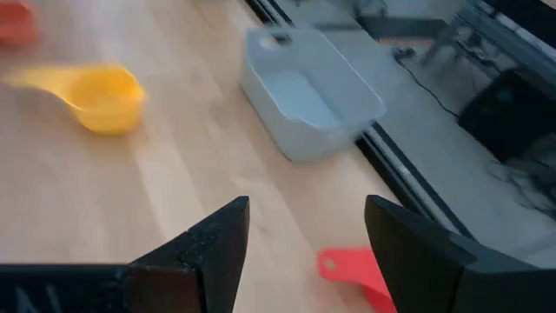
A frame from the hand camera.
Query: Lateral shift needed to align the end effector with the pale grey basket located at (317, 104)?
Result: right 5.0 centimeters
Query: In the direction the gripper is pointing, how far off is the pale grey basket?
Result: 37.1 centimeters
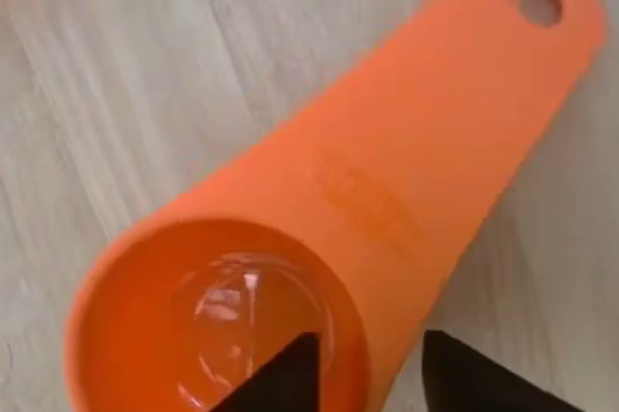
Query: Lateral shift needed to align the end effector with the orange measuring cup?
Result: left 4.2 centimeters
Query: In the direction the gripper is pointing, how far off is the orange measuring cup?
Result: 0.9 centimeters
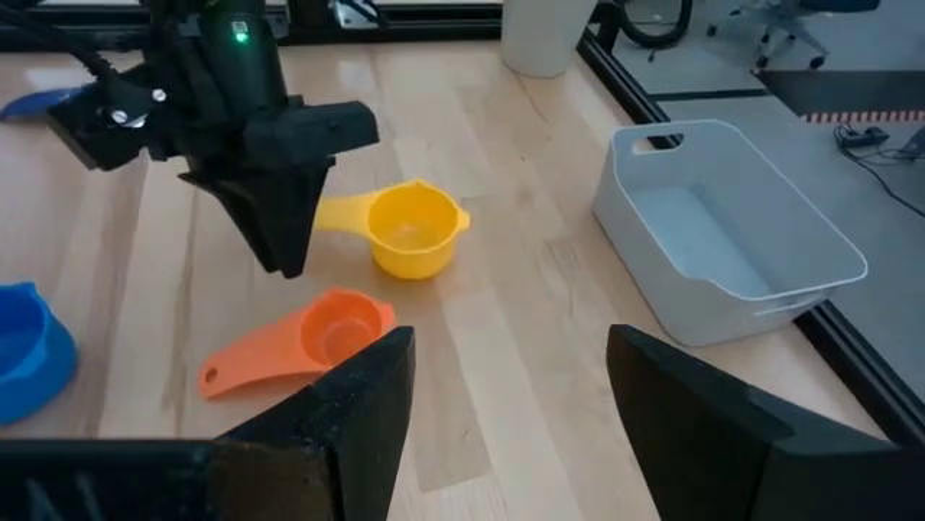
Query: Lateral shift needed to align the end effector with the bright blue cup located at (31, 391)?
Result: left 27.0 centimeters
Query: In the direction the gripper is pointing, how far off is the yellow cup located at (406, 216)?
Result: 30.4 centimeters
